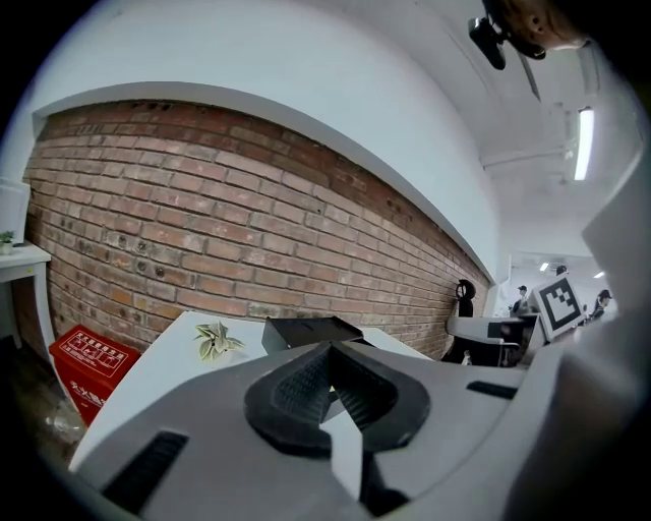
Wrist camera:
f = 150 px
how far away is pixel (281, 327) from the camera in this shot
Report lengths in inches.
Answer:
13.8 inches.
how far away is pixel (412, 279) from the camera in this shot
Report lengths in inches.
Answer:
32.7 inches.
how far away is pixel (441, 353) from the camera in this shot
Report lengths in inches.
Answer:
47.6 inches.
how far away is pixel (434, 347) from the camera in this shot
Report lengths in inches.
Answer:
43.1 inches.
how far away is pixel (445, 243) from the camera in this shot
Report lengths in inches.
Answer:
39.4 inches.
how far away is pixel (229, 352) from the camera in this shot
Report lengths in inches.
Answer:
9.9 inches.
